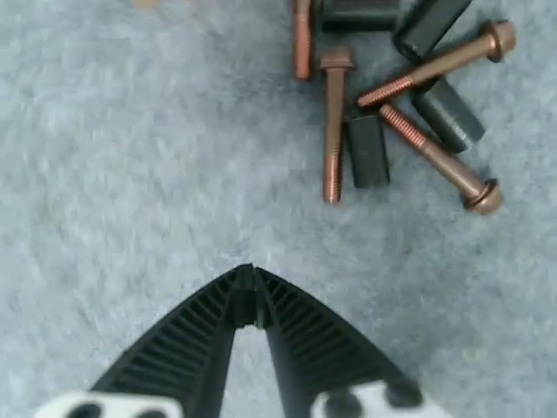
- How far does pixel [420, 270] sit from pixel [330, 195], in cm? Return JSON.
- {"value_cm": 6.6}
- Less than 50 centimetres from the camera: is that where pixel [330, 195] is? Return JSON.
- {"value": true}
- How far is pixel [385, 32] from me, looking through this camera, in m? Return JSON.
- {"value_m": 0.195}
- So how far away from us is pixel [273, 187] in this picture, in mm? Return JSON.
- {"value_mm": 212}
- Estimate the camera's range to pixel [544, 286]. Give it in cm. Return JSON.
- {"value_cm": 21.3}
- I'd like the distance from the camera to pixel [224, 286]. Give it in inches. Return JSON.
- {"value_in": 4.8}
